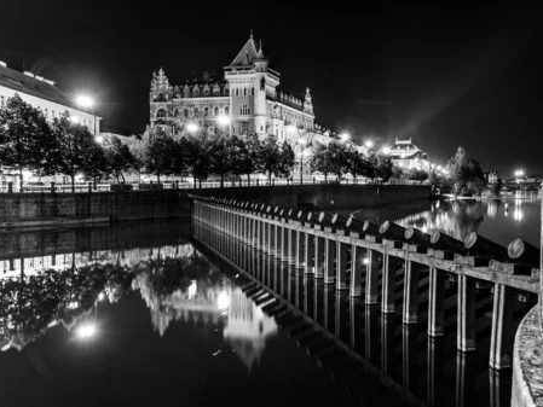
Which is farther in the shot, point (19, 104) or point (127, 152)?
point (127, 152)

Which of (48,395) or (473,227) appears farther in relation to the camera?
(473,227)

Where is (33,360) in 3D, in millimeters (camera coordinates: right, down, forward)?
(-7626, 5038, 18343)

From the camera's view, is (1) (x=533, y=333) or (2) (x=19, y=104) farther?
(2) (x=19, y=104)

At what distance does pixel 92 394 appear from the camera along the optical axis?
15.3 metres

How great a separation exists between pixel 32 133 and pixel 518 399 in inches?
2418

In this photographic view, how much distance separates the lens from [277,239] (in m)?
33.4

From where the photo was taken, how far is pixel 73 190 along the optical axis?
59124mm

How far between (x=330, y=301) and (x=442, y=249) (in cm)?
808

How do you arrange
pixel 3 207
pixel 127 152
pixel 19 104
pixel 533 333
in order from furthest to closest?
1. pixel 127 152
2. pixel 19 104
3. pixel 3 207
4. pixel 533 333

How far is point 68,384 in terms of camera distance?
1610cm

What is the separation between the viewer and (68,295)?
1095 inches

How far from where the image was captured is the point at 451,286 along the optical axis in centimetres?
2294

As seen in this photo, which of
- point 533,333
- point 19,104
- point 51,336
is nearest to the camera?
point 533,333

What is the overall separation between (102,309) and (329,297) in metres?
10.1

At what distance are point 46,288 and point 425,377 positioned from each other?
2119 cm

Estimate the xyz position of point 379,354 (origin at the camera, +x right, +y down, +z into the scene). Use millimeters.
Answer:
(3220, 4522, 16777)

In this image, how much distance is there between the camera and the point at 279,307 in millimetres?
23454

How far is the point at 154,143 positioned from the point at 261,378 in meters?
64.1

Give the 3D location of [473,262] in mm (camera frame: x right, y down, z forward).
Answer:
(4952, 1454, 13678)

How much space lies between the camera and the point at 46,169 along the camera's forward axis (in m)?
61.9

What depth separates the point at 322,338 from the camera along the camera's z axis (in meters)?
19.0

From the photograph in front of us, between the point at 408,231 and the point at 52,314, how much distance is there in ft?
50.1
